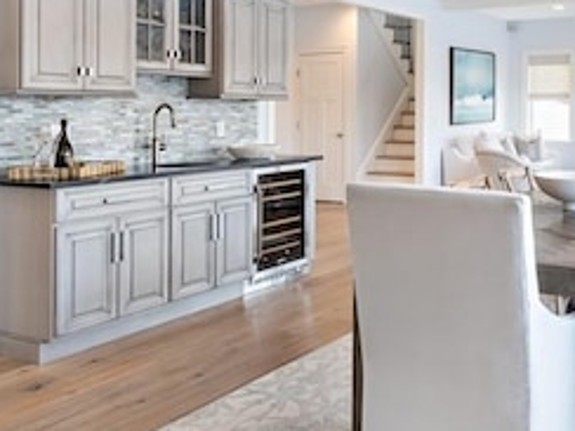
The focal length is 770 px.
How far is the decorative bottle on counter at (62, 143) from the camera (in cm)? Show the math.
Endpoints: (64, 118), (63, 168)
Actual size ~ 27.3 cm
Size in pixels = sqrt((64 - 63)**2 + (168 - 118)**2) = 50 px
Depth = focal length * actual size / size in pixels = 770 * 27.3 / 50 = 420.4 cm
